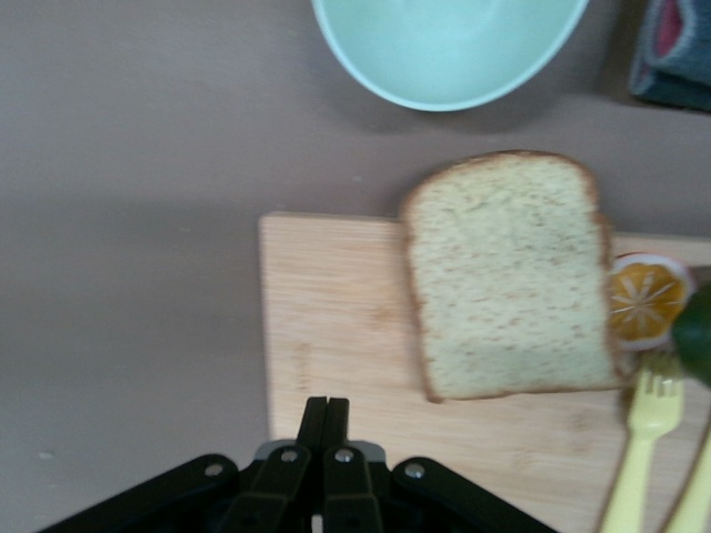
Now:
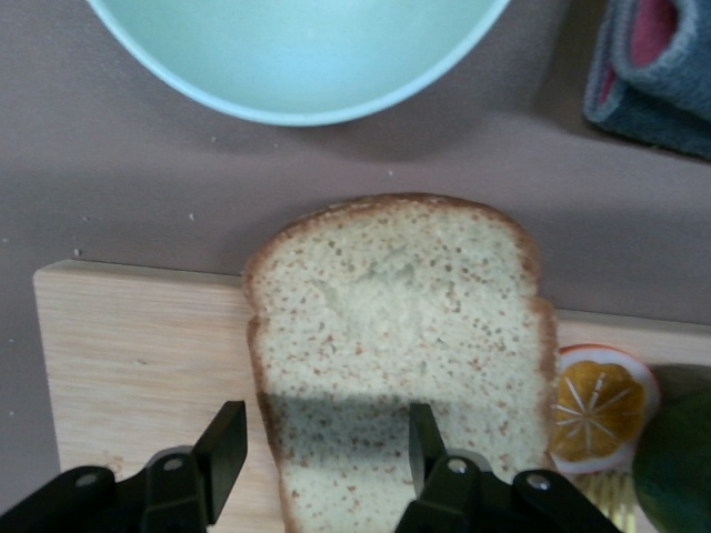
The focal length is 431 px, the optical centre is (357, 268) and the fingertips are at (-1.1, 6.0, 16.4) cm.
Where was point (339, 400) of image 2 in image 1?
[461, 289]
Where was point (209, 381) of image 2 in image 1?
[369, 287]
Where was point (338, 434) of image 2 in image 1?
[460, 314]
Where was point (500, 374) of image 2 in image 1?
[571, 267]
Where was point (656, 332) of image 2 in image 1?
[692, 242]
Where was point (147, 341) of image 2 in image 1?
[330, 261]
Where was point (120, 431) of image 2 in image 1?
[309, 324]
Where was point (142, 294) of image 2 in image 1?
[329, 229]
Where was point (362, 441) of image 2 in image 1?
[476, 318]
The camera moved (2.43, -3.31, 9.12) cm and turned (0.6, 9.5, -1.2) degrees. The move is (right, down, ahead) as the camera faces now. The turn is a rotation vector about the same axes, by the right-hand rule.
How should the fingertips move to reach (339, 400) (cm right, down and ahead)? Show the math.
In image 1: (461, 289)
Lens distortion: small
With the camera's turn undone = (461, 289) rotated by (-0.6, -9.5, 1.2) degrees = (387, 294)
Disparity in y = 294 - 400 = -106 px
Pixels from centre = 294 - 268 = 26 px
Depth = (focal length · move down - pixels from centre · move ahead) / disparity = (431 · (-3.31) - 26 · 9.12) / (-106) = (-1426.61 - 237.12) / (-106) = -1663.73 / (-106) = 15.7 cm
Right of the camera = (x - centre x) · depth / focal length = (339 - 357) · 15.7 / 431 = -0.7 cm
Down from the camera = (y - centre y) · depth / focal length = (400 - 268) · 15.7 / 431 = 4.8 cm
Offset = (right, down, depth) - fingertips = (-0.7, 4.8, 15.7) - (-1.1, 6.0, 16.4) = (0.4, -1.2, -0.7) cm
If I closed now, would that point be between the fingertips? maybe
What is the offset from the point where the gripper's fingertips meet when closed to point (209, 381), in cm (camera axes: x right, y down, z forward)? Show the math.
In image 1: (369, 287)
Lens distortion: small
With the camera's turn undone = (369, 287) rotated by (-0.6, -9.5, 1.2) degrees = (297, 291)
Disparity in y = 291 - 381 = -90 px
Pixels from centre = 291 - 268 = 23 px
Depth = (focal length · move down - pixels from centre · move ahead) / disparity = (431 · (-3.31) - 23 · 9.12) / (-90) = (-1426.61 - 209.76) / (-90) = -1636.37 / (-90) = 18.2 cm
Right of the camera = (x - centre x) · depth / focal length = (209 - 357) · 18.2 / 431 = -6.2 cm
Down from the camera = (y - centre y) · depth / focal length = (381 - 268) · 18.2 / 431 = 4.8 cm
Offset = (right, down, depth) - fingertips = (-6.2, 4.8, 18.2) - (-1.1, 6.0, 16.4) = (-5.1, -1.2, 1.8) cm
If I closed now, would that point be between the fingertips? no
